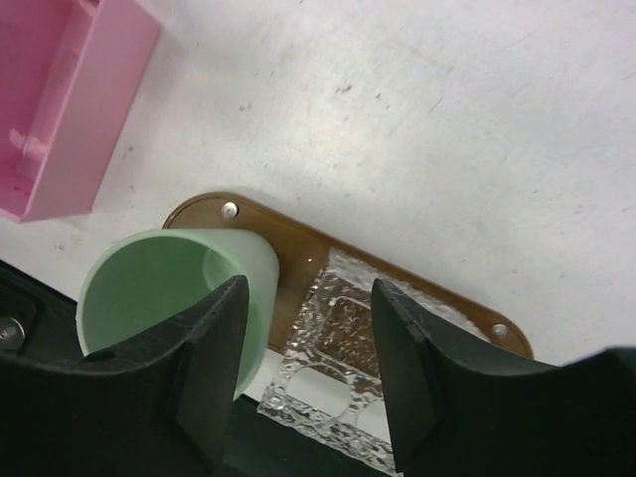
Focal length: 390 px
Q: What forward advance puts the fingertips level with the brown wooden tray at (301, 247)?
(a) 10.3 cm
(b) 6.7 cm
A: (a) 10.3 cm
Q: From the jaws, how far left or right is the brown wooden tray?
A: Left: 0.8 cm.
